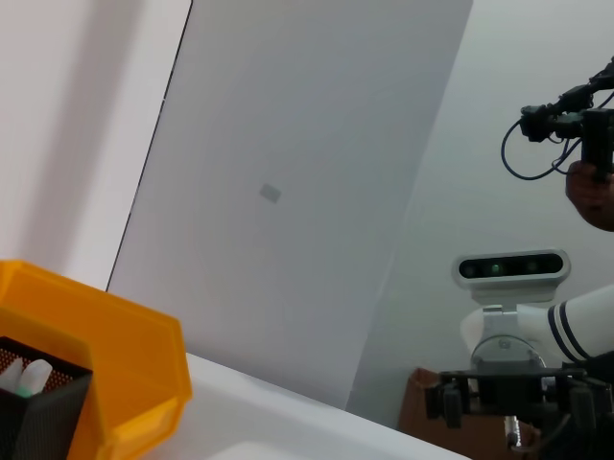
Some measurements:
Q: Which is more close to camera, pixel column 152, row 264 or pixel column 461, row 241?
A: Pixel column 152, row 264.
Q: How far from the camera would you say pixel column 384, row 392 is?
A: 2.77 meters.
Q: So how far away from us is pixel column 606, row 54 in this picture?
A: 2.57 meters.
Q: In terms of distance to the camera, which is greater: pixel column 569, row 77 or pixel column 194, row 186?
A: Pixel column 569, row 77.
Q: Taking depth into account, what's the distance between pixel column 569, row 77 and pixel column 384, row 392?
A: 1.65 meters.
